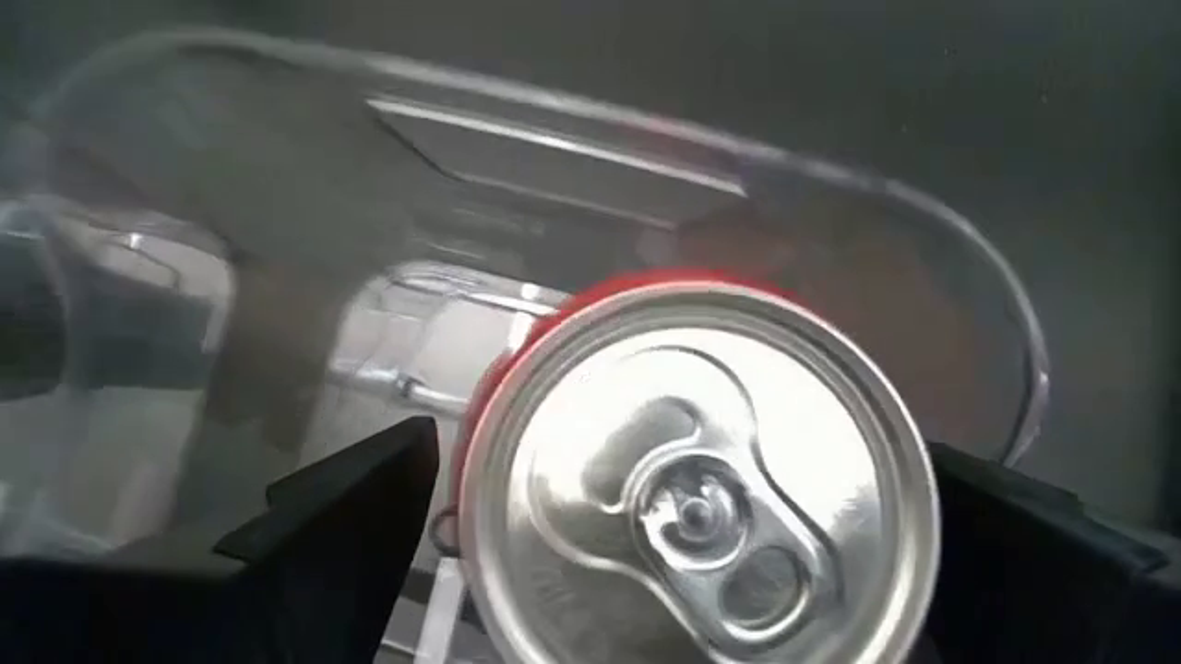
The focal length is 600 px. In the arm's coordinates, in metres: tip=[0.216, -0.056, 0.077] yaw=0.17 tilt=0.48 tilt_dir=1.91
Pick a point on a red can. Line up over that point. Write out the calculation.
Red can: pixel (692, 489)
Where the gripper would land: (649, 436)
Gap right in the picture ≈ 0.005 m
Gap up in the picture ≈ -0.005 m
Picture right, in the arm's axes = (cos(yaw), sin(yaw)) = (cos(0.17), sin(0.17)) = (0.986, 0.169)
Picture up, in the arm's axes = (-sin(yaw), cos(yaw)) = (-0.169, 0.986)
Move = gap right × picture right + gap up × picture up = 0.005 × (0.986, 0.169) + (-0.005) × (-0.169, 0.986) = (0.006, -0.004) m
Target = tip + move = (0.216, -0.056) + (0.006, -0.004) = (0.222, -0.060) m
Length of the move = √(0.006² + (-0.004)²) = 0.007 m
Lined up before the move (within 0.02 m)? 0.007 < 0.02, so yes
